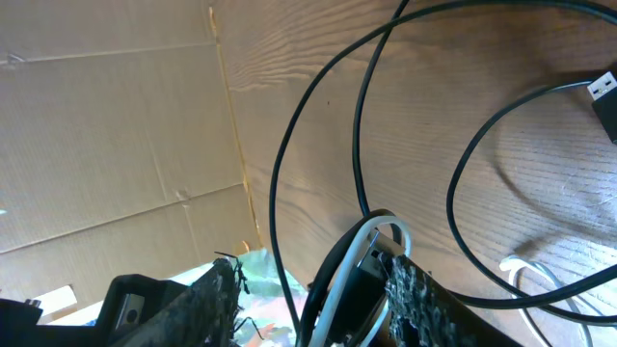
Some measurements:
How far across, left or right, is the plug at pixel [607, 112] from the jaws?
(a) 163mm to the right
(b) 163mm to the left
(a)
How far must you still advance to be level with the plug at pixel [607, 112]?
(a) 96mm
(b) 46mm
(a)
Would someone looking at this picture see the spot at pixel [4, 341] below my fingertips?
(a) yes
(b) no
(a)
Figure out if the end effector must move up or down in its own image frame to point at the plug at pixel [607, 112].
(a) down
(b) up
(b)
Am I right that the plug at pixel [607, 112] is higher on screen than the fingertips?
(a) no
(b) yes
(b)
